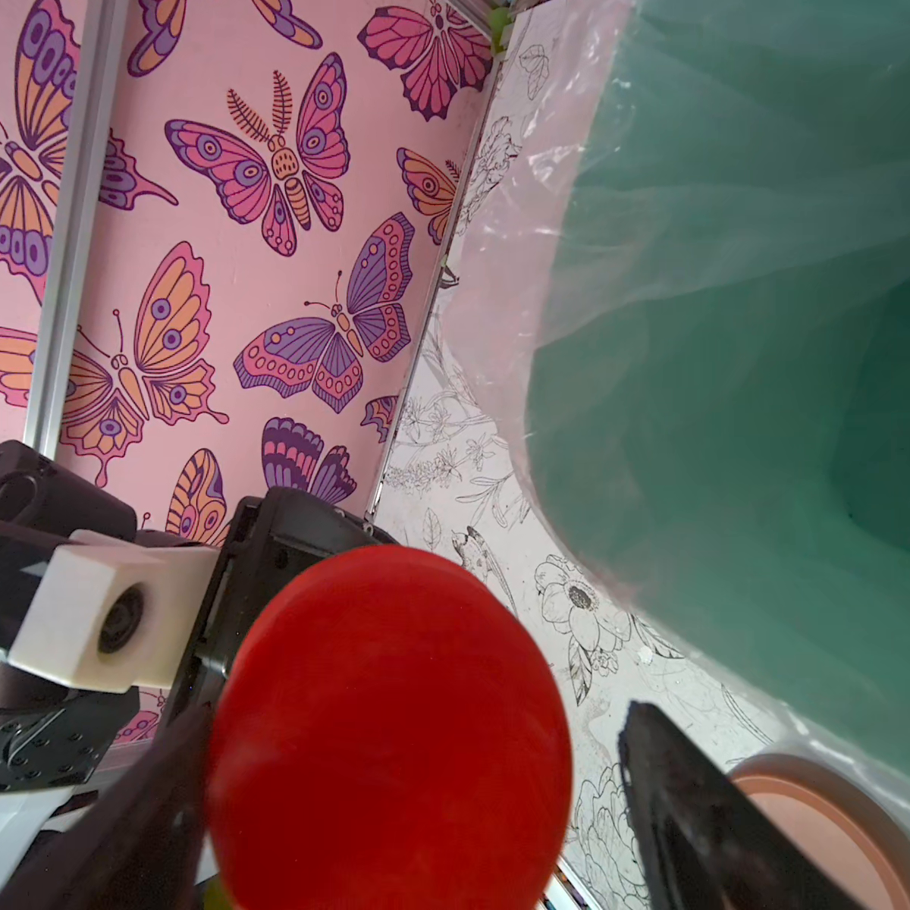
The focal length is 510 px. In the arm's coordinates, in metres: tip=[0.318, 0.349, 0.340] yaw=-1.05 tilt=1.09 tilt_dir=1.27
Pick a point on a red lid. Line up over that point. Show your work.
Red lid: at (387, 733)
Going straight down, the gripper lands at: (420, 738)
Gap right in the image ≈ 0.006 m (measured in the arm's xy plane; from this camera angle, the point appears left of the landing spot)
Gap up in the image ≈ 0.004 m
Image right, in the arm's axes = (cos(yaw), sin(yaw)) = (cos(-1.05), sin(-1.05)) = (0.498, -0.867)
Image up, in the arm's axes = (-sin(yaw), cos(yaw)) = (0.867, 0.498)
Move = gap right · image right + gap up · image up = 0.006 · (0.498, -0.867) + 0.004 · (0.867, 0.498) = (0.006, -0.003) m
New position = tip + move = (0.318, 0.349) + (0.006, -0.003) = (0.324, 0.346) m
Length of the move = √(0.006² + (-0.003)²) = 0.007 m
Already lined up (within 0.02 m)? 0.007 < 0.02, so yes
